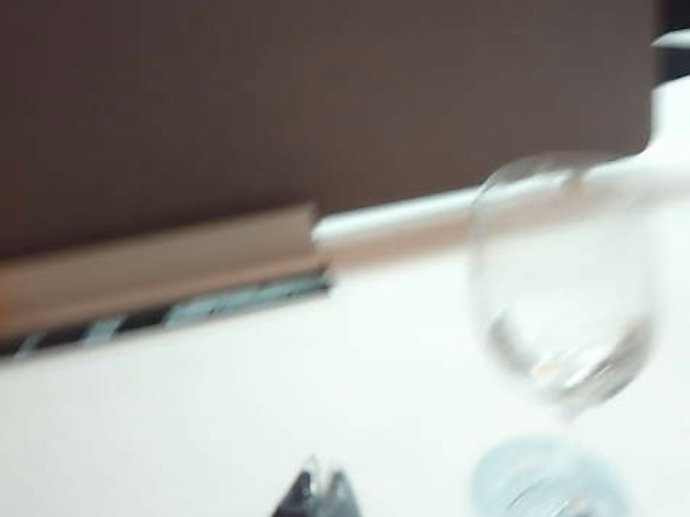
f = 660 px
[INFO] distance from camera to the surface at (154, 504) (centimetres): 42
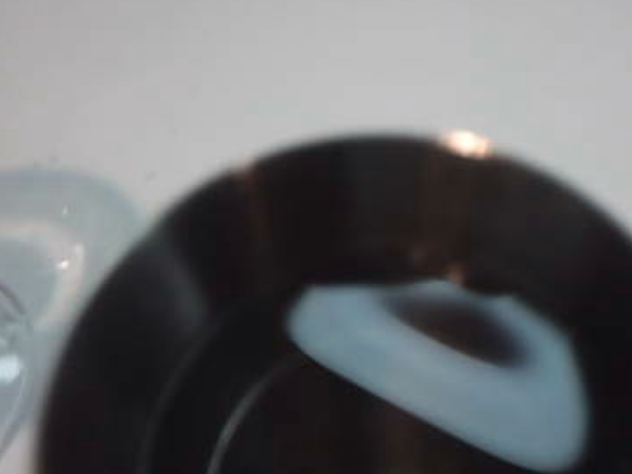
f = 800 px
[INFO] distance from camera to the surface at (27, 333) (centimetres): 20
